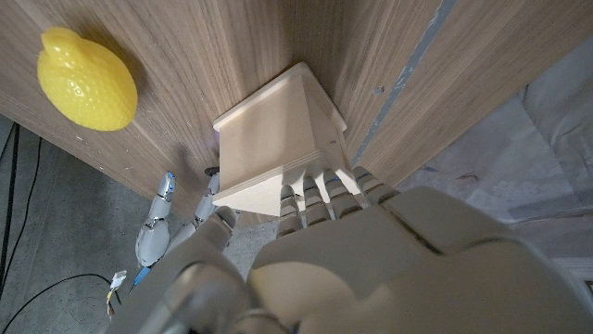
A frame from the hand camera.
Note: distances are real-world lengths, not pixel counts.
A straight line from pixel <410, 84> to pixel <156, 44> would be 12 inches long.
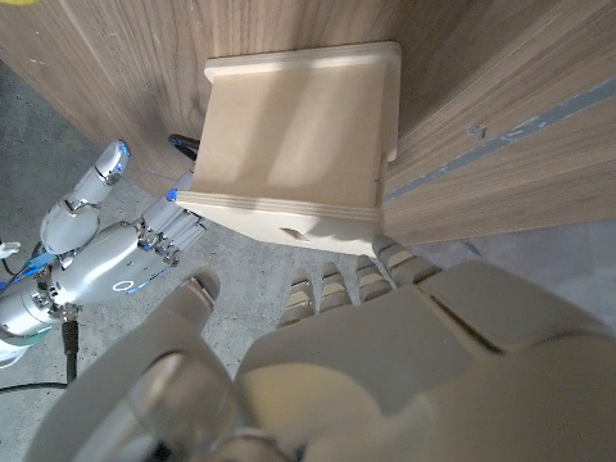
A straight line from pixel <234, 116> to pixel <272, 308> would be 26 inches long.
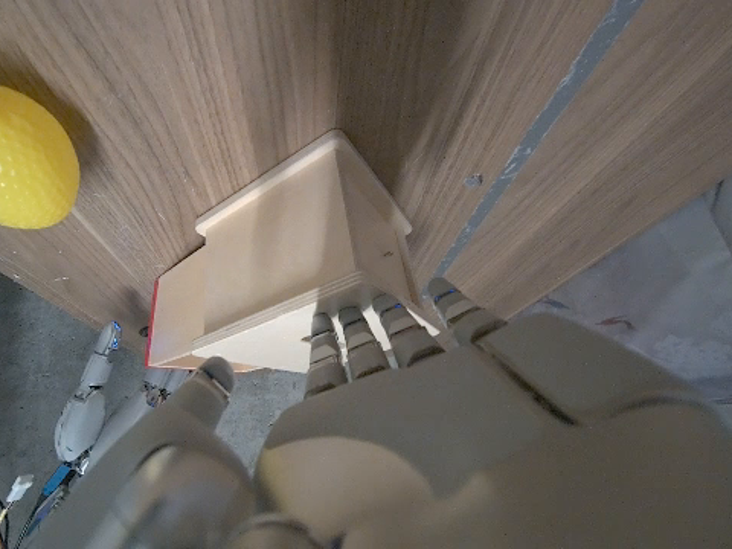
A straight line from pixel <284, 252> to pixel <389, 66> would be 4 inches long.
